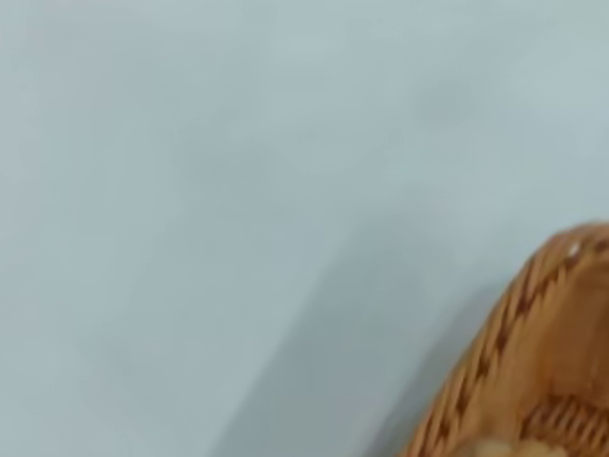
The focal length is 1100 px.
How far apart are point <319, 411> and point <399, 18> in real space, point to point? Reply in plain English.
The distance separating point <319, 411> and point <399, 18> is roughly 191 millimeters.

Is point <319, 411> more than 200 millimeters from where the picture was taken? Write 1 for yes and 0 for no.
1

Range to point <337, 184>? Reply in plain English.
Point <337, 184> has a depth from the camera of 497 millimeters.

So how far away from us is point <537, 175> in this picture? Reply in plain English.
The depth of point <537, 175> is 504 millimeters.

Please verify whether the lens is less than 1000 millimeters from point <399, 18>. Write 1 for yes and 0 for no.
1

